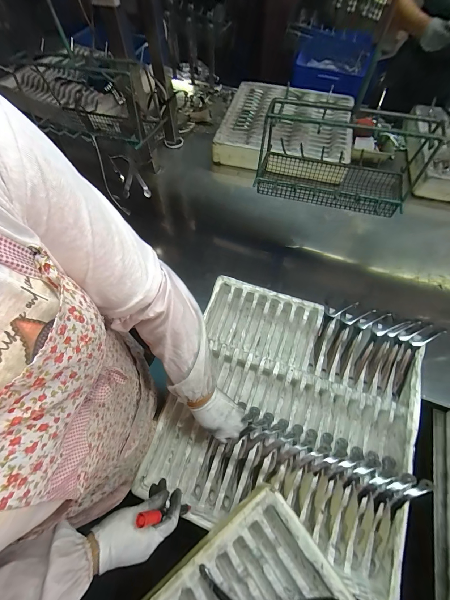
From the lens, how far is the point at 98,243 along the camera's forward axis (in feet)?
0.830

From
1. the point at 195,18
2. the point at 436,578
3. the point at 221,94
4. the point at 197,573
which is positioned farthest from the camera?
the point at 221,94

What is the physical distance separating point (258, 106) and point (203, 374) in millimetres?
1303

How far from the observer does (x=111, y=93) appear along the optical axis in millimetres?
1297

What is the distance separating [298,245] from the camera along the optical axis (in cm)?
115.7

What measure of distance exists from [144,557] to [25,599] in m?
0.135

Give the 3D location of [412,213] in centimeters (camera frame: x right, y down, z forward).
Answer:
(75.8, -34.4, 104.2)

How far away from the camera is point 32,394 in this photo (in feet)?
0.619

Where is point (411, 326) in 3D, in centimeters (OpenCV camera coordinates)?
(44.3, 6.5, 60.3)

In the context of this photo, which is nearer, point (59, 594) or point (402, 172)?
point (59, 594)

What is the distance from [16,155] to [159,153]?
3.709 feet

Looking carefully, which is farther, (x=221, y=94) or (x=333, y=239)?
(x=221, y=94)

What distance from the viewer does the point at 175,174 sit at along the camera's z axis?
1160 mm

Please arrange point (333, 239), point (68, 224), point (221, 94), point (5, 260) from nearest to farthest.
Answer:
point (5, 260)
point (68, 224)
point (333, 239)
point (221, 94)

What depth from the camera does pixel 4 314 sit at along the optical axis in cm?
17.5

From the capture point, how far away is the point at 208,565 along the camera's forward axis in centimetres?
39.0

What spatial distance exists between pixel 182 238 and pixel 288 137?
638 mm

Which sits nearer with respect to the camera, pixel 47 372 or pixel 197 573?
pixel 47 372

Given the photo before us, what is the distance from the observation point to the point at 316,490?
1.757ft

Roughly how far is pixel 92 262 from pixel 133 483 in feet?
1.656

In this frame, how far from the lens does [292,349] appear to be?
0.653 m

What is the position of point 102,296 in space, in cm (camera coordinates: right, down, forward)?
(-13.8, -0.3, 29.0)

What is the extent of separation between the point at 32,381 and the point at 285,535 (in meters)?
0.552
